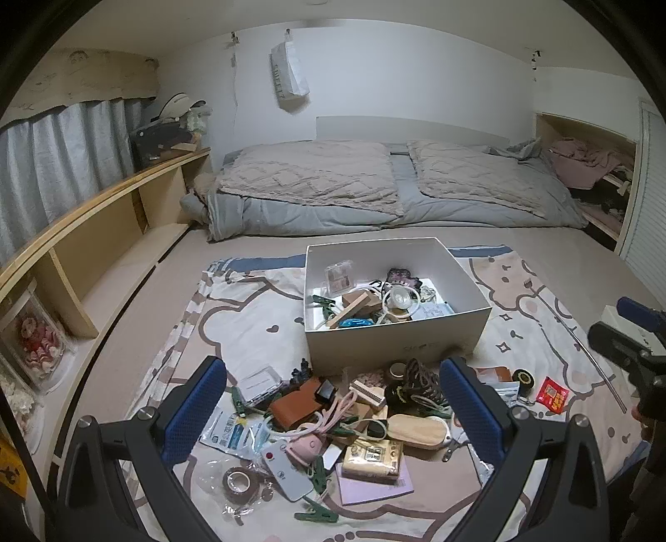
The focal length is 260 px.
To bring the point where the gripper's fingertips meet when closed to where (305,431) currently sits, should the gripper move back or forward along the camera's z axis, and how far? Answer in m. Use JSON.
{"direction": "forward", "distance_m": 0.143}

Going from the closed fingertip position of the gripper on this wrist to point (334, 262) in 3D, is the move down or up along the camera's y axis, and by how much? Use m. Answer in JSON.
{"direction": "up", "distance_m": 0.088}

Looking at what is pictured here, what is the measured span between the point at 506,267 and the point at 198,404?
0.786 metres

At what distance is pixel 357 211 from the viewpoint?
866mm

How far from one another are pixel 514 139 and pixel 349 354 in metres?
1.607

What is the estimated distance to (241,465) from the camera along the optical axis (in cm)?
26.7

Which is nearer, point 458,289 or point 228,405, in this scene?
point 228,405

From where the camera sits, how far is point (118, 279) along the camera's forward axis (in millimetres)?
606

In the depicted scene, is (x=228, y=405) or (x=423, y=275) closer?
(x=228, y=405)

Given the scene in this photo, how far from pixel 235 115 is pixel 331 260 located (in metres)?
0.976

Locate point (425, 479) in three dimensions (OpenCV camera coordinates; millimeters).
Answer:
(122, 250, 246)

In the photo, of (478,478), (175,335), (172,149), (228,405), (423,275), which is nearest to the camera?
(478,478)

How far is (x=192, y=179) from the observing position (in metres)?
0.957

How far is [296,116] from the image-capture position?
1.006 meters

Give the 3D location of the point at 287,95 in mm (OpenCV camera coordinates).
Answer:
(-188, -824, 873)

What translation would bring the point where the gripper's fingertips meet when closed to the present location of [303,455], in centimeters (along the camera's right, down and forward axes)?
(-3.3, 16.5, 12.4)

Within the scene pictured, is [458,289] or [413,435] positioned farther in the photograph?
[458,289]

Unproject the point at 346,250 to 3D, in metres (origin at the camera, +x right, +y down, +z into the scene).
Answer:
(0.033, -0.078, 0.557)

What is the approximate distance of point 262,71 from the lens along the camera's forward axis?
847 millimetres

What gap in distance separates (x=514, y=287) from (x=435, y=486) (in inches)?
21.41

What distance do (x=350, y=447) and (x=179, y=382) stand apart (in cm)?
29.9

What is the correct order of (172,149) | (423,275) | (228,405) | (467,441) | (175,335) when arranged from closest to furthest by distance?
(467,441) < (228,405) < (175,335) < (423,275) < (172,149)

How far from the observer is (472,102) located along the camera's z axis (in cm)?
94.9

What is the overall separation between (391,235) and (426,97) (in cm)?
81.6

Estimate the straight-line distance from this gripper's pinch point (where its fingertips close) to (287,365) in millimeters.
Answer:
318

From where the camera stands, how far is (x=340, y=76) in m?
0.896

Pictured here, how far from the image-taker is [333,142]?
3.307 feet
